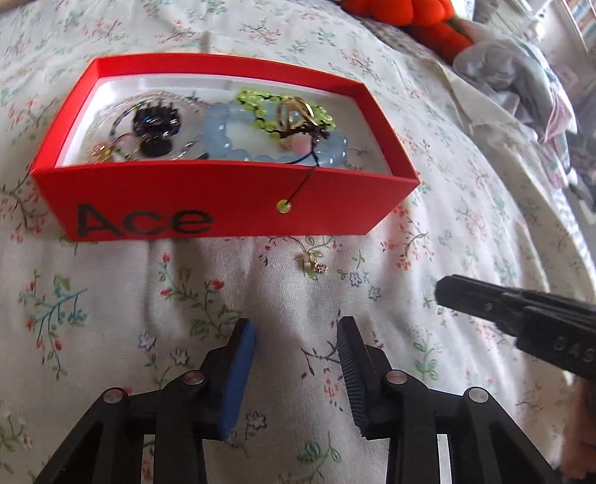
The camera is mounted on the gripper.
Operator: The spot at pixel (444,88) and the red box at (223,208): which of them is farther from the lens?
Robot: The spot at pixel (444,88)
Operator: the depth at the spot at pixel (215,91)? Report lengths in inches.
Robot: Around 5.5 inches
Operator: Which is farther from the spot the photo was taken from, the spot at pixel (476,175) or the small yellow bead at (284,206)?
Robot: The spot at pixel (476,175)
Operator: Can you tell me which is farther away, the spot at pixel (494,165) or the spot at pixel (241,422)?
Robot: The spot at pixel (494,165)
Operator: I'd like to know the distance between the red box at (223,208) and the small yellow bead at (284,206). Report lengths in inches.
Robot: Around 1.1 inches
